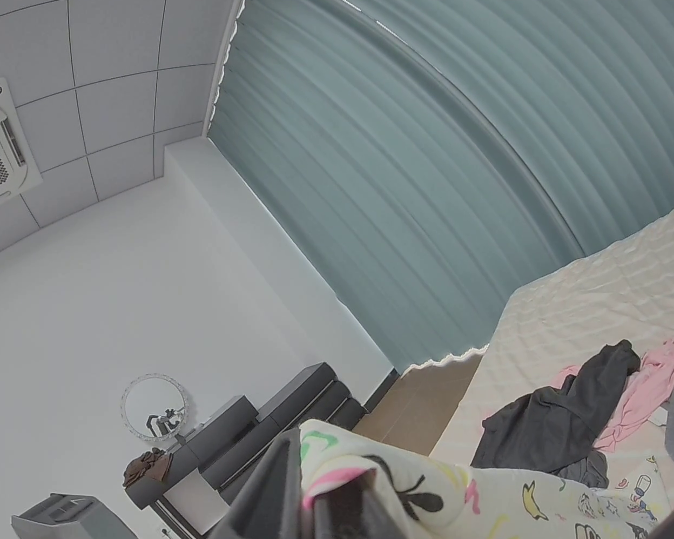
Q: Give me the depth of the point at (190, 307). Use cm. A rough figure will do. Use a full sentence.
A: Seen from the camera, the point at (190, 307) lies at a depth of 209 cm.
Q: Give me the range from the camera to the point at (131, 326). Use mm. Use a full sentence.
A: In camera coordinates, the point at (131, 326) has a depth of 1775 mm.
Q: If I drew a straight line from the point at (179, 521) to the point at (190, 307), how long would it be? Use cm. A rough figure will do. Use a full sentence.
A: The straight-line distance between the point at (179, 521) and the point at (190, 307) is 165 cm.
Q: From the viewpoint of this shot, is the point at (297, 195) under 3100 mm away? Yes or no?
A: yes
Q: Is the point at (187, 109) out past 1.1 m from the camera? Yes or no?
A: yes
